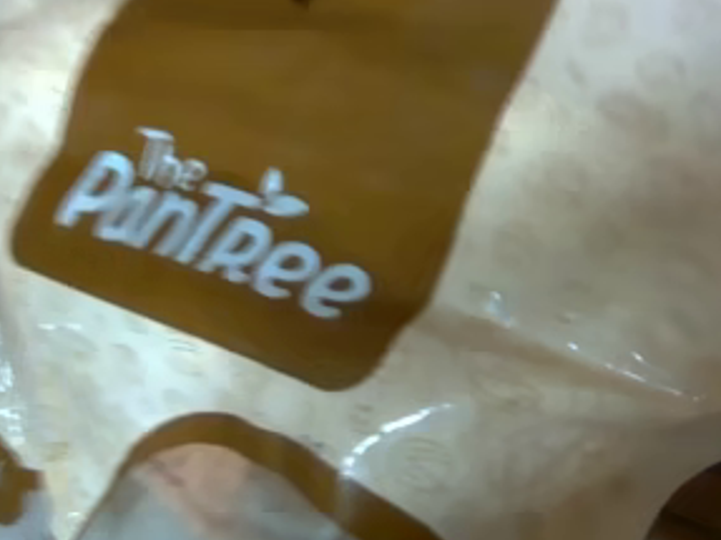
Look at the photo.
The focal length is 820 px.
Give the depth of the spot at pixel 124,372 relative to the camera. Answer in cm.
12.5 centimetres
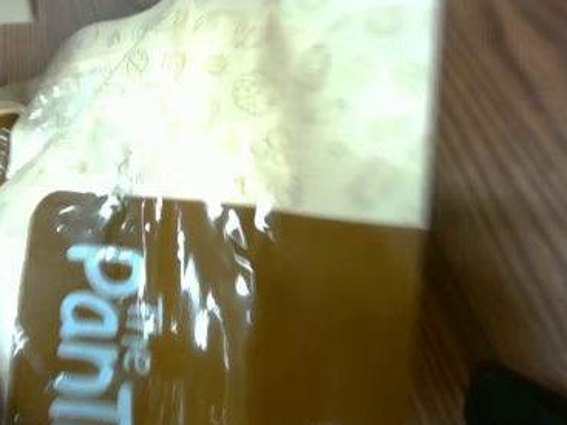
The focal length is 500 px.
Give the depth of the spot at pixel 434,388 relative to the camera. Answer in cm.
19.9 centimetres
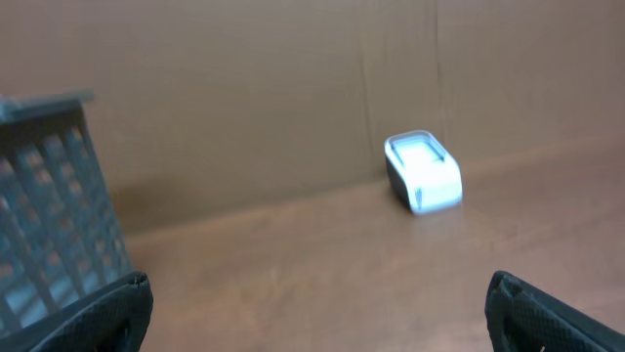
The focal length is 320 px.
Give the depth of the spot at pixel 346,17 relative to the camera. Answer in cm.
54.4 centimetres
